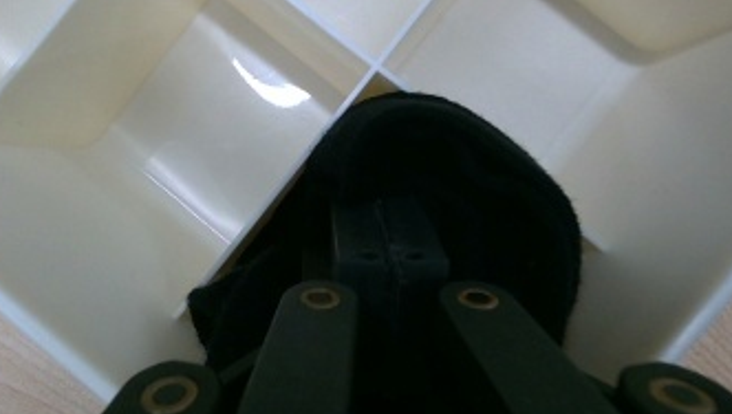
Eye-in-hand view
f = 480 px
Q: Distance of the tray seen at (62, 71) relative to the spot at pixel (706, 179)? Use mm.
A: about 131 millimeters
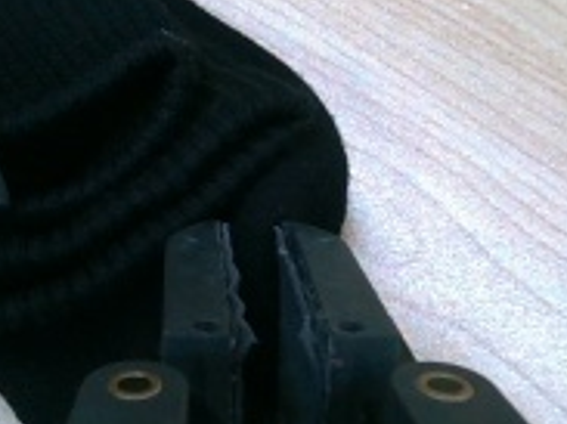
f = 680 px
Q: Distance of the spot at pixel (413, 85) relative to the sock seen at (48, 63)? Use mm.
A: about 70 millimeters
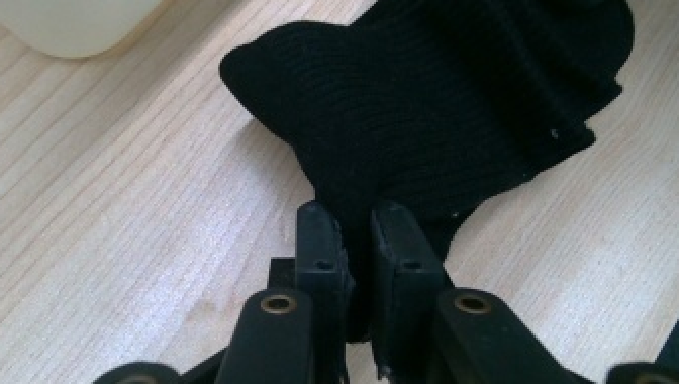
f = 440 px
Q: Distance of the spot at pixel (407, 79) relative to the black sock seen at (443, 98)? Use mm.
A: about 14 millimeters
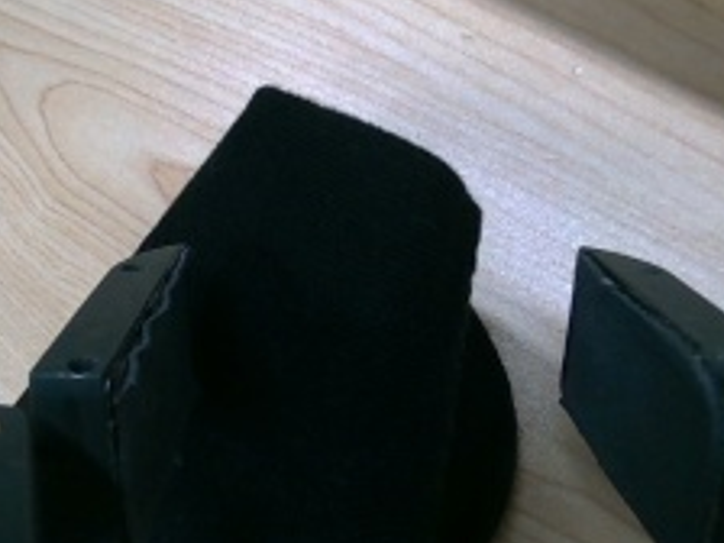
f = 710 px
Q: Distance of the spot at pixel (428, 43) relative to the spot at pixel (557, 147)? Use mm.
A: about 37 millimeters
